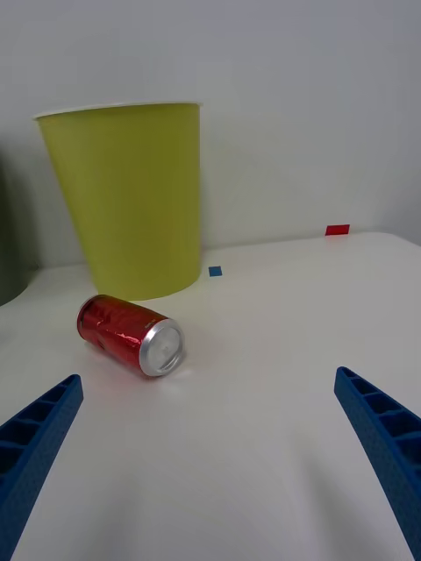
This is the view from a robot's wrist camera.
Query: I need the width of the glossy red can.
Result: approx. 5.5 centimetres
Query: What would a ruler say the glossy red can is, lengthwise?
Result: approx. 11.2 centimetres
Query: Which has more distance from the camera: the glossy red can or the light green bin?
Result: the light green bin
